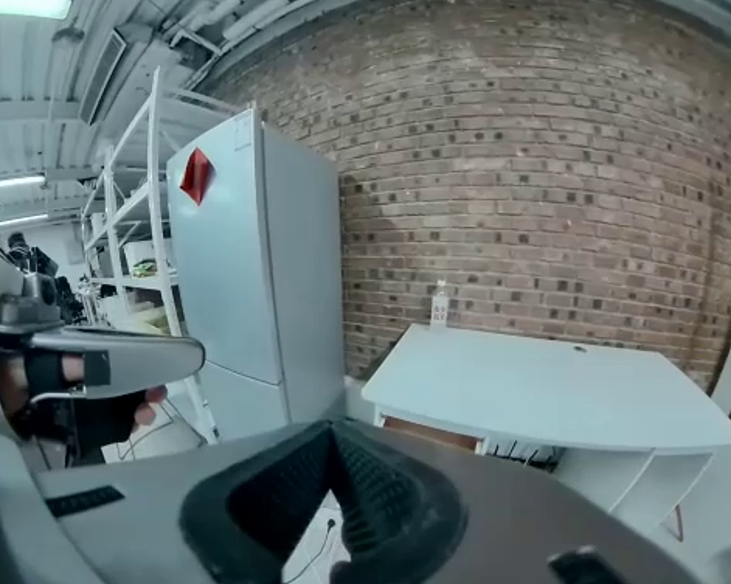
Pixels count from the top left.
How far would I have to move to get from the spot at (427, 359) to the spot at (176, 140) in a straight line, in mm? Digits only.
1719

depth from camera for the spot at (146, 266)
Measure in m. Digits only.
0.900

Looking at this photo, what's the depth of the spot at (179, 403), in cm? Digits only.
103.9

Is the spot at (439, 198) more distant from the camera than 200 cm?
No

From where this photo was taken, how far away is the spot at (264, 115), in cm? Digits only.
114.3

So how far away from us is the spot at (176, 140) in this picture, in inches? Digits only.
38.3

